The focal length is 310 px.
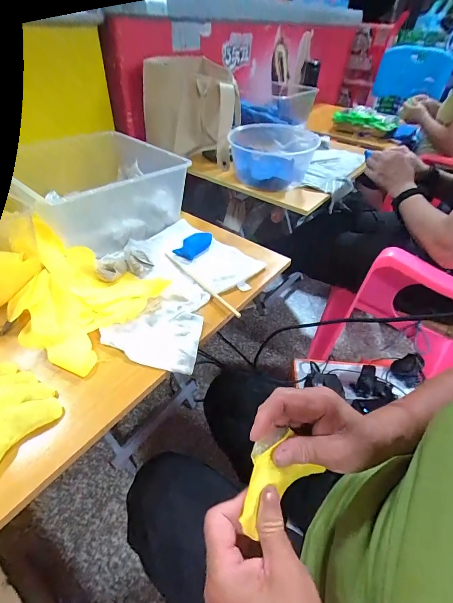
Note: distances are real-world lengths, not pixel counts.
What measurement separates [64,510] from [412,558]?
2.604 ft

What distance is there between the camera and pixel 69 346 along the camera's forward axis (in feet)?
1.43

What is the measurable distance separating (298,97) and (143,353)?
45.18 inches

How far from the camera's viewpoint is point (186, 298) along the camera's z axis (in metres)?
0.53

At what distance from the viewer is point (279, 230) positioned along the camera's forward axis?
1.18 meters

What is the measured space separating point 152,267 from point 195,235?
12.7 centimetres

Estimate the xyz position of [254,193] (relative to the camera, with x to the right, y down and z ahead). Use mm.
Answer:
(70, -271, 772)

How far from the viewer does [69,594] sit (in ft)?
2.01

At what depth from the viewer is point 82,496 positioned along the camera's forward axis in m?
0.74

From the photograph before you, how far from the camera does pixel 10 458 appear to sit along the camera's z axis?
0.33 metres

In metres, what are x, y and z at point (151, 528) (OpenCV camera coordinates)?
(-0.175, 0.530, 0.720)

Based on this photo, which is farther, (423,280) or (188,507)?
(188,507)

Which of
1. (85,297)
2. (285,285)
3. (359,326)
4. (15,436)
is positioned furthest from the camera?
(285,285)

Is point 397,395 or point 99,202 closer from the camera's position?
point 99,202

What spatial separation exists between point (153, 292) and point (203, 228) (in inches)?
9.61

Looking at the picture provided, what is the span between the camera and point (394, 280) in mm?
718

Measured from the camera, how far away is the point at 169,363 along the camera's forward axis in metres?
0.44

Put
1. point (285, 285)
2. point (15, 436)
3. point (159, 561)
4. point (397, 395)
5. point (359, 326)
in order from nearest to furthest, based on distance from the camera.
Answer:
1. point (15, 436)
2. point (159, 561)
3. point (397, 395)
4. point (359, 326)
5. point (285, 285)

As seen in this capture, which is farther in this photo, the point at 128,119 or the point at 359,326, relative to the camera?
the point at 359,326

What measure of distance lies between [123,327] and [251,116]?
3.275 feet

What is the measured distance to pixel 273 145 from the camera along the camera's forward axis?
39.01 inches

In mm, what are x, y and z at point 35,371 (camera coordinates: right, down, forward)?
(-251, 92, 407)

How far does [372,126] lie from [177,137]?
0.91m
